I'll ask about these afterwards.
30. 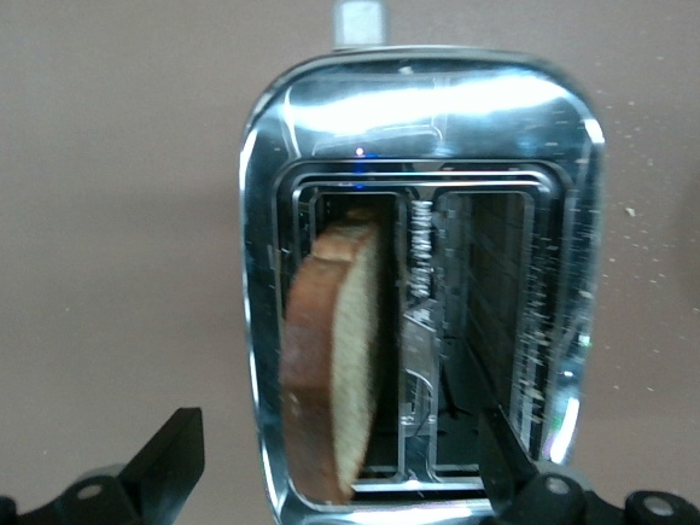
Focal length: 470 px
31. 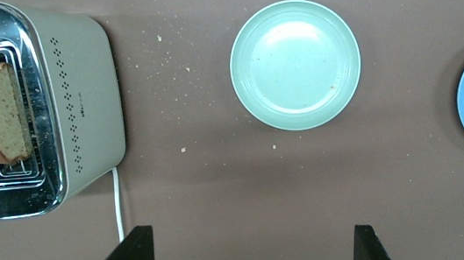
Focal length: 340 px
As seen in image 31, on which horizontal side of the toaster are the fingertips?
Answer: right
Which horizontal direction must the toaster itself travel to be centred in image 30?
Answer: left
